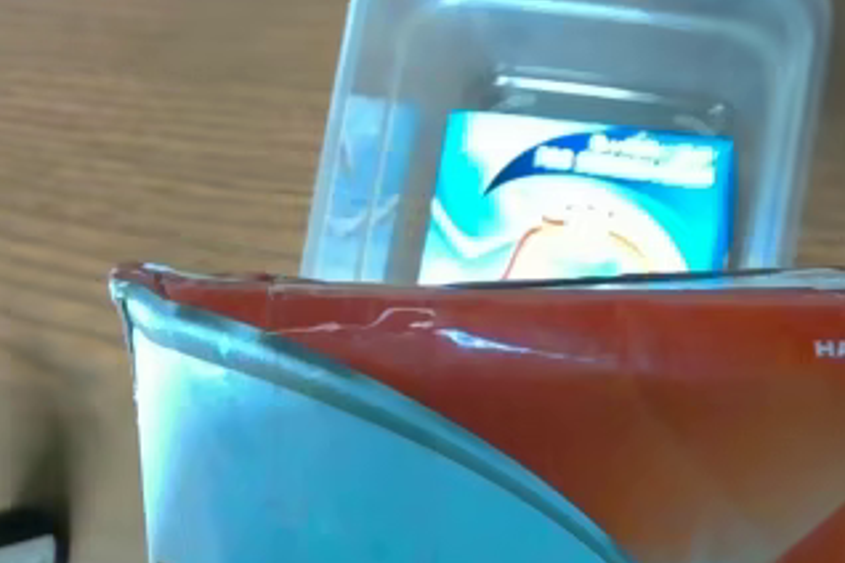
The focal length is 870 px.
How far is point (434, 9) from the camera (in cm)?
24.7
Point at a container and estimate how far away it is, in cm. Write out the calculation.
Pixel: (548, 19)
Endpoints: (332, 95), (815, 123)
Span in the image = sqrt((815 - 332)^2 + (123 - 95)^2) = 484 px
Physical span ≈ 13.3 cm
Distance from the camera = focal length * physical span / span in the image = 870 * 13.3 / 484 = 23.9 cm
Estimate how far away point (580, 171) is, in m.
0.300
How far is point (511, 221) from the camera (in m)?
0.302
